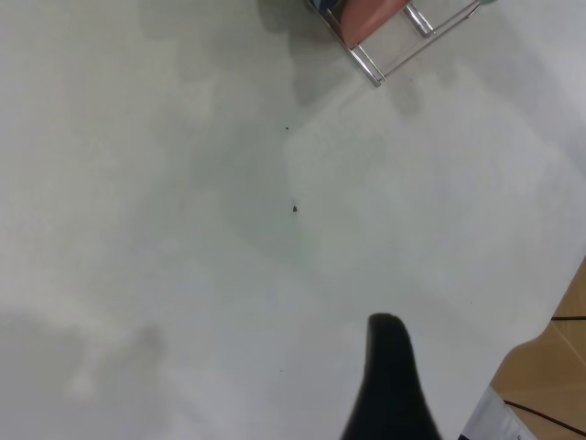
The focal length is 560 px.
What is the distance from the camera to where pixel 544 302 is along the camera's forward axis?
0.559m

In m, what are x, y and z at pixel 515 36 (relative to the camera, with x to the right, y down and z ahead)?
(0.237, -0.209, 0.620)

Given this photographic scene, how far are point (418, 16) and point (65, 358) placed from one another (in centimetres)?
43.8

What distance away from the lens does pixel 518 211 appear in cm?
56.8

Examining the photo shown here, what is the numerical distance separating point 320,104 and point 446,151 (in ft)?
0.458

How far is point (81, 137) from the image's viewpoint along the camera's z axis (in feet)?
1.238

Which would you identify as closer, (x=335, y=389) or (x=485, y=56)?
(x=335, y=389)

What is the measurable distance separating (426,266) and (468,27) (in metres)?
0.265

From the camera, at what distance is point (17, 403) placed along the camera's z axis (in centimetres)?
33.2

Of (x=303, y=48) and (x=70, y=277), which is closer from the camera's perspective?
(x=70, y=277)

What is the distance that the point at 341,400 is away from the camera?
43.6cm

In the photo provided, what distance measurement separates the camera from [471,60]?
1.895ft

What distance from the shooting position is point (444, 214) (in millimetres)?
520

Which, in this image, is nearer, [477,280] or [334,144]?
[334,144]

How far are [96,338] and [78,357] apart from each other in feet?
0.050

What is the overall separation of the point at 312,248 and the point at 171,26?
201 mm

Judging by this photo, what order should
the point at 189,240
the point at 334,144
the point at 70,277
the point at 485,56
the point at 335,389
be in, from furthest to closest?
the point at 485,56
the point at 334,144
the point at 335,389
the point at 189,240
the point at 70,277

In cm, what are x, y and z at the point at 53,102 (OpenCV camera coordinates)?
(-16.2, -8.2, 37.3)

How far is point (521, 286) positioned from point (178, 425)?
35.1cm

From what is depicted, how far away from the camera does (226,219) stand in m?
0.416

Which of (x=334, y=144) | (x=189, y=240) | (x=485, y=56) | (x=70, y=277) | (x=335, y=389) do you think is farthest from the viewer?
(x=485, y=56)

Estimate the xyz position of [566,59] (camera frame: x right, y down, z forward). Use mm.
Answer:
(309, -194, 656)

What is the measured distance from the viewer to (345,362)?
1.452ft
